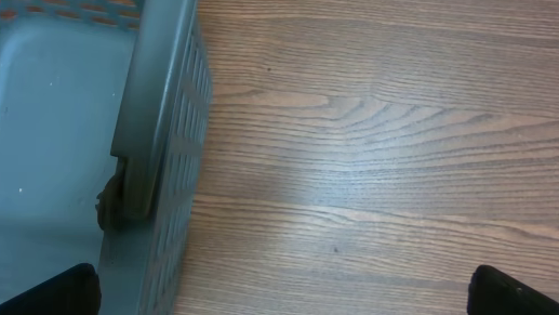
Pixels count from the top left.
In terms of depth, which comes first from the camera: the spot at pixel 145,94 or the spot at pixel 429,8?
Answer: The spot at pixel 145,94
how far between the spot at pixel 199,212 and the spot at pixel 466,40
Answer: 36.3cm
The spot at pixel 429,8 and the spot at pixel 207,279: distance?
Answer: 40.0cm
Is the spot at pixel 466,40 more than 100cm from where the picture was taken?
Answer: No
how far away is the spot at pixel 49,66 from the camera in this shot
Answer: 38.9cm
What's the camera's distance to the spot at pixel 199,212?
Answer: 39.1cm
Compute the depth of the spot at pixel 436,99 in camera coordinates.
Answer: 40.0cm
